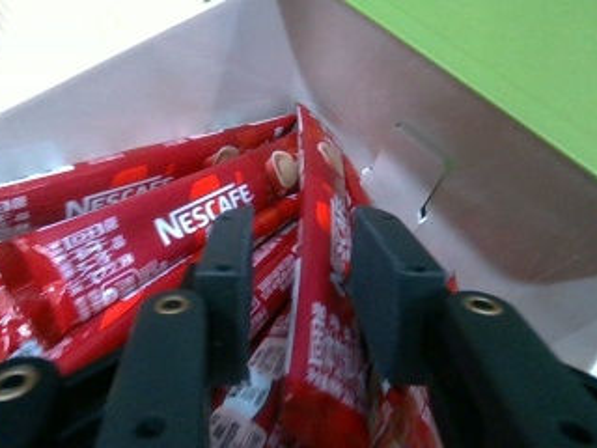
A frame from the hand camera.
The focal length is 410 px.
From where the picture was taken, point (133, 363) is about 2 in away.
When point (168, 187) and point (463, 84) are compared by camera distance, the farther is point (168, 187).
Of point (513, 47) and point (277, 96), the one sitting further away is point (277, 96).
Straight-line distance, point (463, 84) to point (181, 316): 3 in.
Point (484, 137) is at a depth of 5 in.
